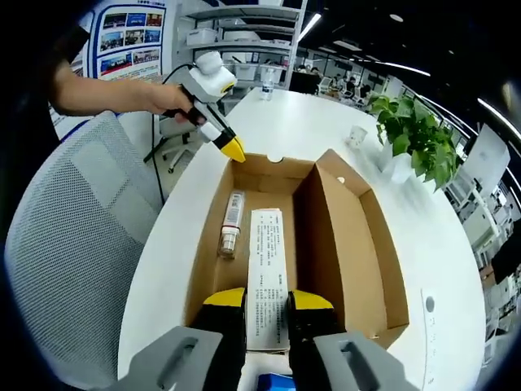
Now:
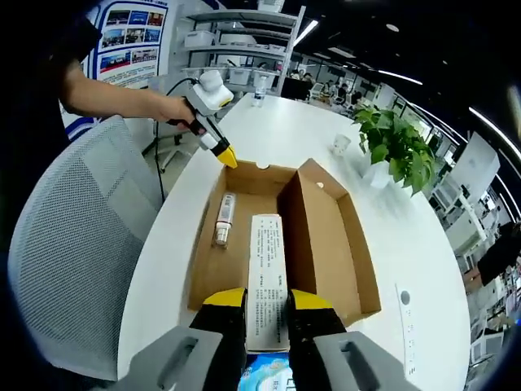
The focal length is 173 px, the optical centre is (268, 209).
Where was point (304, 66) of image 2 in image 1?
[310, 61]
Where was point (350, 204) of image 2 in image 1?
[374, 201]
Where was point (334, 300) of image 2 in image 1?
[362, 319]
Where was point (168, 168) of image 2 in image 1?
[176, 167]
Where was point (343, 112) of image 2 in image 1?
[354, 106]
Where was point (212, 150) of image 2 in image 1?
[215, 142]
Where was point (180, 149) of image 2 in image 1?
[188, 148]
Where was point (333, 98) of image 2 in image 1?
[342, 92]
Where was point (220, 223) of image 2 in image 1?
[226, 228]
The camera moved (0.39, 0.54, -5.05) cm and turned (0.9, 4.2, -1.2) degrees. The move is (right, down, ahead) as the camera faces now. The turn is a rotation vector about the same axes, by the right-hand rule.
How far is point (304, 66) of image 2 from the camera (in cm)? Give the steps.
Same point in image 1: (310, 61)
Lens distortion: too large to triangulate
Depth by eye ≈ 413.0 cm
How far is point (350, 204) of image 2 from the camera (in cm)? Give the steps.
Same point in image 1: (374, 201)
Lens distortion: too large to triangulate
Depth by eye ≈ 38.8 cm
